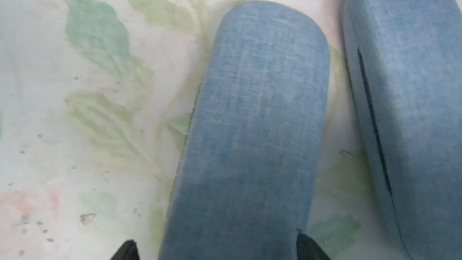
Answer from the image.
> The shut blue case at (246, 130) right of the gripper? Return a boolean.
true
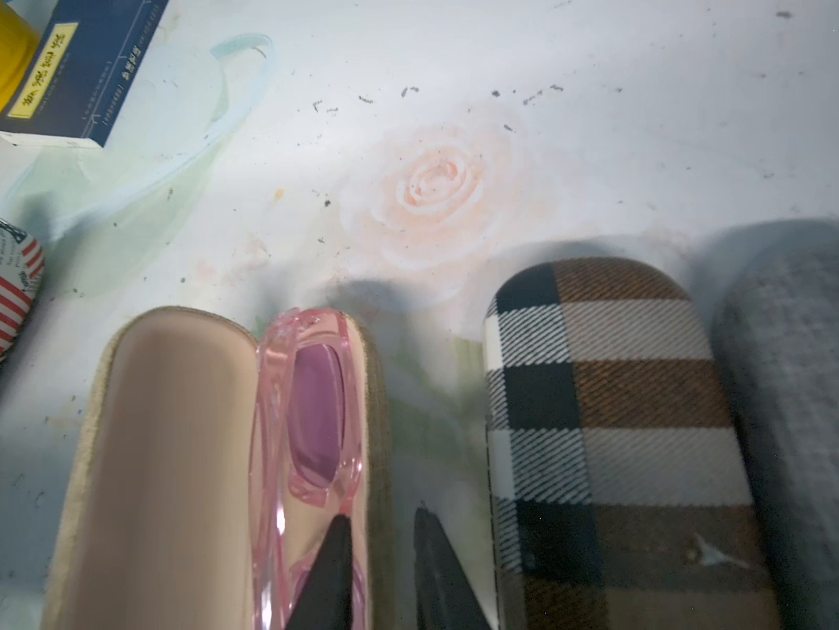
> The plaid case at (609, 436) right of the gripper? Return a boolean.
true
